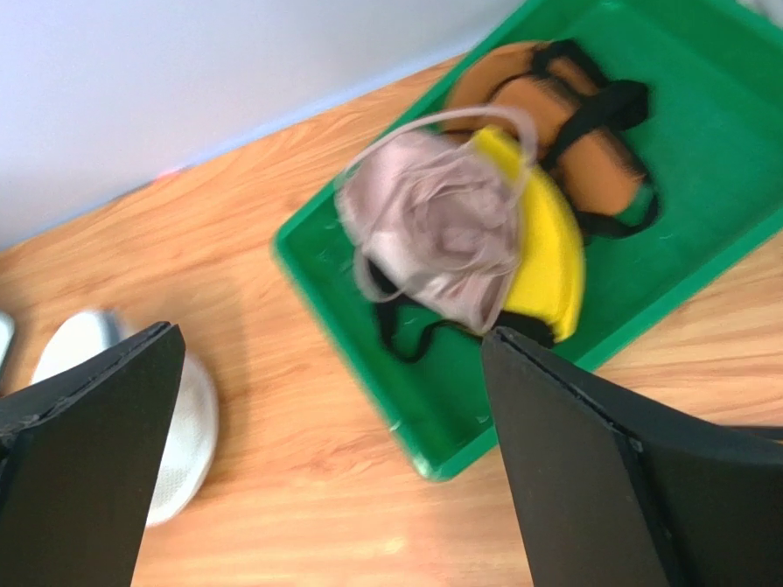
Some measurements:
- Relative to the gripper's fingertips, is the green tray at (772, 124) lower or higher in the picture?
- higher
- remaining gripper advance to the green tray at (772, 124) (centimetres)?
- roughly 25.5 centimeters
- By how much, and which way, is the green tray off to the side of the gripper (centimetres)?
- 31.7 centimeters right
